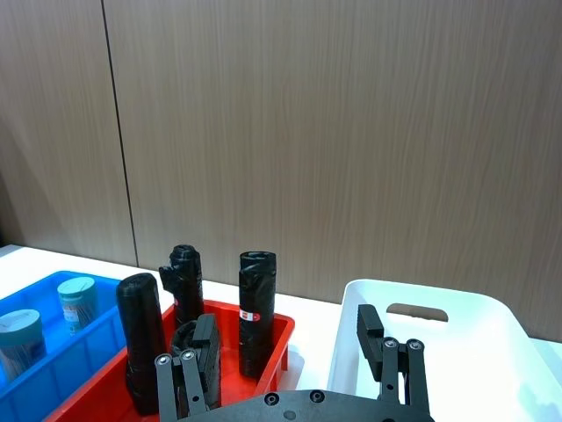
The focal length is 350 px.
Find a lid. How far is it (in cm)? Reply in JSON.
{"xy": [20, 325], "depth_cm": 41.5}
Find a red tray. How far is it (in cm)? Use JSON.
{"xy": [102, 399], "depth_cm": 36.0}
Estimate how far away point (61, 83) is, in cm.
65.8
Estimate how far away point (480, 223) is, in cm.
50.9
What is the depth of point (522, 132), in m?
0.459
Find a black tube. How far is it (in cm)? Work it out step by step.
Position in the image: (258, 265)
Opposite edges: (240, 314), (272, 314)
Apparent span = 272 − 240 = 32 px
True span ≈ 4.0 cm
Depth = focal length × true span ÷ apparent span = 350 × 4.0 ÷ 32 = 43.8 cm
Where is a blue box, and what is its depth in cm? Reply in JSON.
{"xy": [75, 356], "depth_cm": 41.4}
